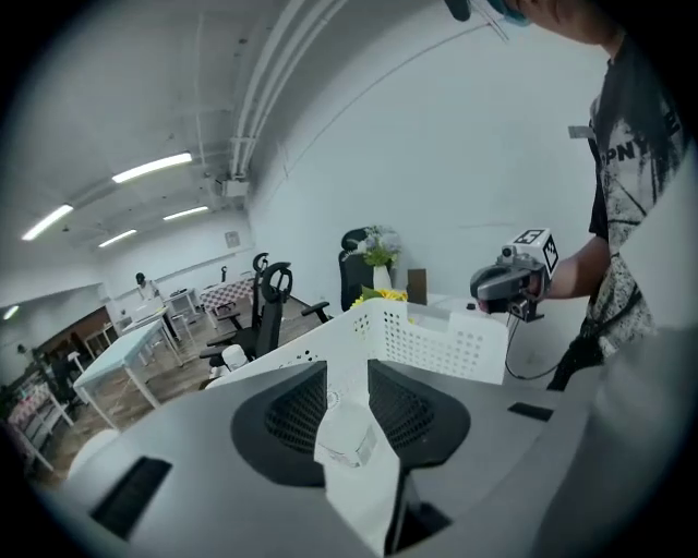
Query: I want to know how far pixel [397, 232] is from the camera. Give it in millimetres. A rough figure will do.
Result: 1065 mm
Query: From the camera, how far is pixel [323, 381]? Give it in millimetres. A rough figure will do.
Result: 99 mm
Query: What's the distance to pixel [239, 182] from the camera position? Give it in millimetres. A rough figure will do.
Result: 2978 mm
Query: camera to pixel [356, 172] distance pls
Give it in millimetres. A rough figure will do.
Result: 1147 mm
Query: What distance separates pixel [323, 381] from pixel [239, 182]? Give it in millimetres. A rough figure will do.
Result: 4402 mm
